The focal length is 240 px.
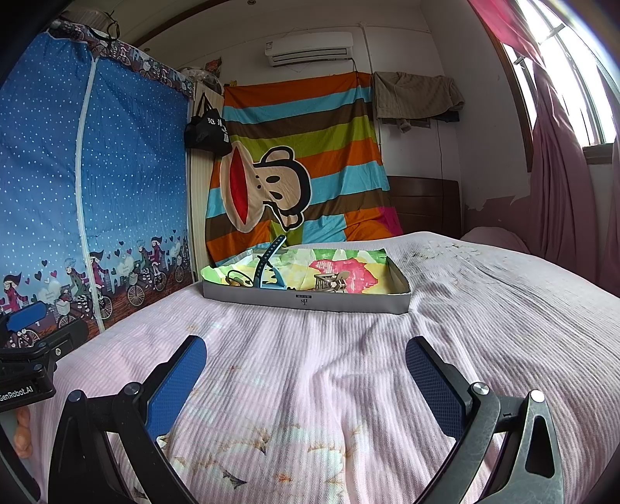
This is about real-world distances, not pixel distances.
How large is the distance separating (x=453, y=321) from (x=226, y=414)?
11.13 inches

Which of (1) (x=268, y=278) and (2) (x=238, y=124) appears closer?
(1) (x=268, y=278)

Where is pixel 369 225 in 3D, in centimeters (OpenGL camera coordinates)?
(40.7, 28.3, -146.9)

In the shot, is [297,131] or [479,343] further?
[297,131]

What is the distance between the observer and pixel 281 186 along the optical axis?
1624mm

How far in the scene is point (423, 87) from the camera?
52.57 inches

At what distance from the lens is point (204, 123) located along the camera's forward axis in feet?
3.724

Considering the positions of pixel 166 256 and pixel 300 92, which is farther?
pixel 300 92

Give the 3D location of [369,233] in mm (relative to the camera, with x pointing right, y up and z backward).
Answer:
(389, 228, -1426)

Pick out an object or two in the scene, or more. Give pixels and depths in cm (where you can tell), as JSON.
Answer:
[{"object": "pink bed", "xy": [348, 349], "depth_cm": 27.3}, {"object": "gray box", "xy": [310, 300], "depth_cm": 35.1}, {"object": "blue watch band", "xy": [267, 264]}]

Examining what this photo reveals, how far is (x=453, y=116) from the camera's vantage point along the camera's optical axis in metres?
1.398

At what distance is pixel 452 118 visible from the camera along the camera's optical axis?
1407 mm

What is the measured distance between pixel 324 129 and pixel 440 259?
1543mm

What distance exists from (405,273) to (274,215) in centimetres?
116.2

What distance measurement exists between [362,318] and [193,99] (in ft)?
5.433

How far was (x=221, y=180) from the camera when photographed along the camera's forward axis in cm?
150.4

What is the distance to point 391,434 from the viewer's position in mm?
146

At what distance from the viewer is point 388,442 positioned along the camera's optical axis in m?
0.139
